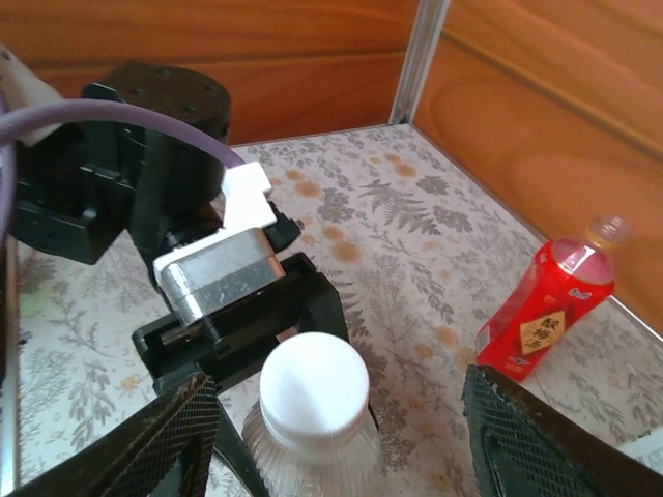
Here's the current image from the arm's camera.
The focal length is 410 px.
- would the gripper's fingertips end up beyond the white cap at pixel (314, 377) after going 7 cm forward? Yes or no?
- Yes.
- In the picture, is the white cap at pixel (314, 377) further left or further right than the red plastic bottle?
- Left.
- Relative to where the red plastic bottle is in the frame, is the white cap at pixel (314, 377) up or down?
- Down.
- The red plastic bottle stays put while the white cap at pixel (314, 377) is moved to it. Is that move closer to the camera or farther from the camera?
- Farther.
